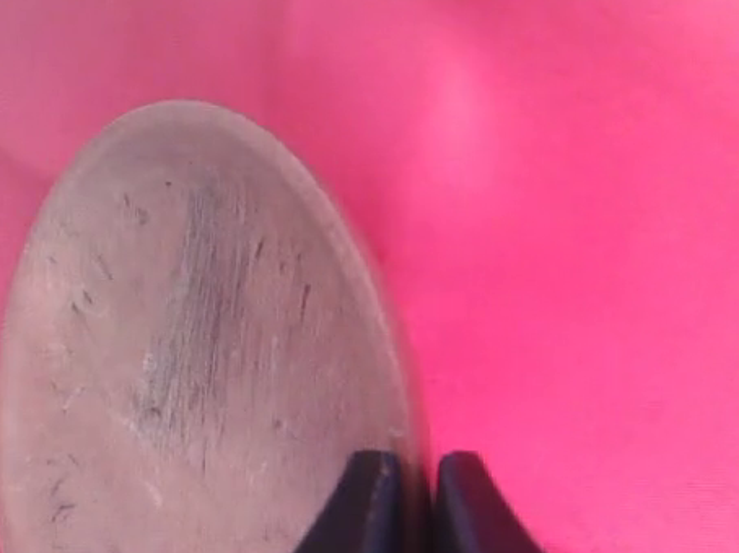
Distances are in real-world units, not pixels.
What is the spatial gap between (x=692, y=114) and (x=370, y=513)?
95 millimetres

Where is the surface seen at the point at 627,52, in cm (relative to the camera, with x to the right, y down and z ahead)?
(4.9, -4.2, 15.1)

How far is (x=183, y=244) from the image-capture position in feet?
0.486

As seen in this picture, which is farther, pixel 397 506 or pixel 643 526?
pixel 643 526

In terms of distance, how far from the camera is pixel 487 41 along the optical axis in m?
0.170

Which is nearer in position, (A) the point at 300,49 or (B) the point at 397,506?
(B) the point at 397,506

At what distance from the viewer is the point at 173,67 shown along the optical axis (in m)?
0.230

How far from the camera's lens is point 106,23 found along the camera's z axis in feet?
0.811

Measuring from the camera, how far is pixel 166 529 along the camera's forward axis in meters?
0.148

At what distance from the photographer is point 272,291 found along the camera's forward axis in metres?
0.134

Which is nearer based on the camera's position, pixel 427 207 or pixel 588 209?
pixel 588 209

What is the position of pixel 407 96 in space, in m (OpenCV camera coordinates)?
(0.009, -0.041, 0.184)

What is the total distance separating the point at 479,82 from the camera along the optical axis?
17.1 cm

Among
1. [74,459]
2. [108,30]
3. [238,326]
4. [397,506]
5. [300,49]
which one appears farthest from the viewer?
[108,30]

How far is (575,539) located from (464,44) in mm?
106

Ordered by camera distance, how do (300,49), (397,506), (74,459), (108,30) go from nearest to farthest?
(397,506) < (74,459) < (300,49) < (108,30)

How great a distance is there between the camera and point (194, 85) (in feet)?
0.740

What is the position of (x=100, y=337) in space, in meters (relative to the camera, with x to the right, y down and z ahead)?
(-0.054, 0.012, 0.163)

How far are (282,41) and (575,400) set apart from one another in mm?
116

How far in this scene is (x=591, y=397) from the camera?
157mm

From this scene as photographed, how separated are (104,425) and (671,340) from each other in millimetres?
110

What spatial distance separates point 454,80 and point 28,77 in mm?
163

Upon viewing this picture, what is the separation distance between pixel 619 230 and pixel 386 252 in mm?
56
